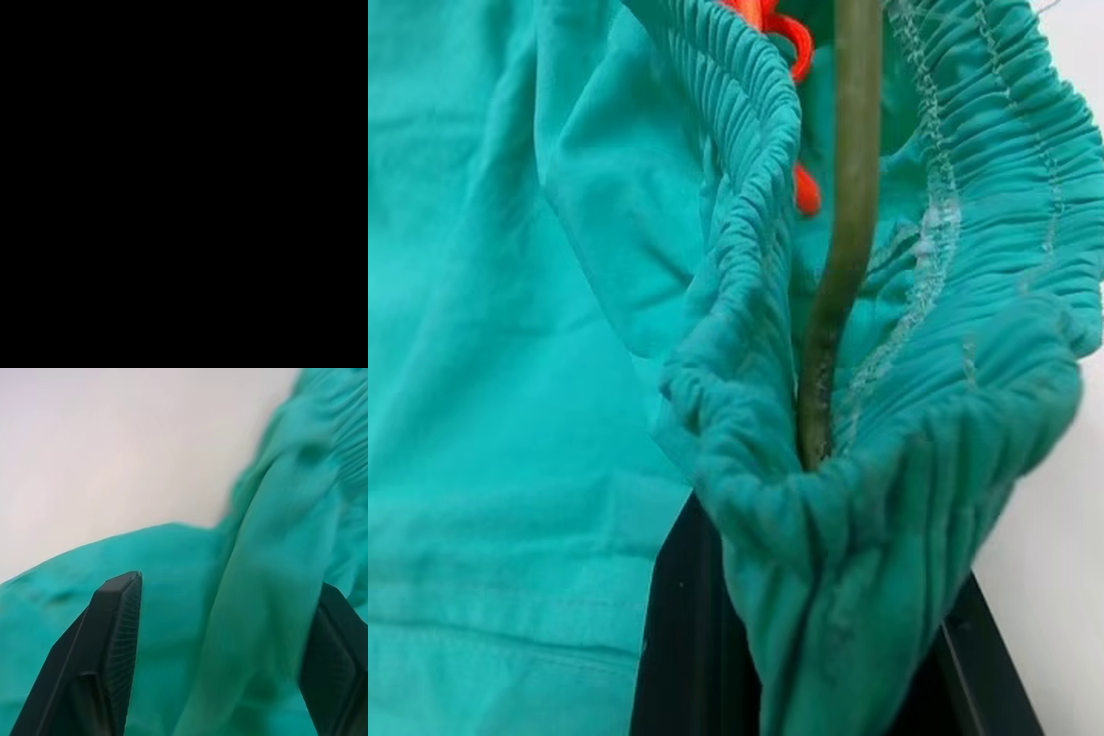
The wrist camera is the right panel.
Camera-to-spot at pixel (939, 237) range?
approx. 9.8 cm
Camera-to-spot at pixel (946, 233) range?
approx. 9.7 cm
Camera-to-spot at pixel (726, 586) range?
approx. 6.3 cm
Camera-to-spot at pixel (764, 90) range?
approx. 9.3 cm
